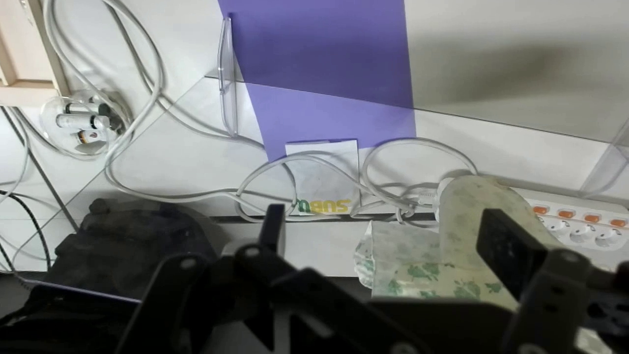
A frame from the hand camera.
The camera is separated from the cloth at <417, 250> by 34.5 cm.
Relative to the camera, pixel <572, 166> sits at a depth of 58.4 cm.
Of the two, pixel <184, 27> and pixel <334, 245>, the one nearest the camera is pixel <184, 27>.
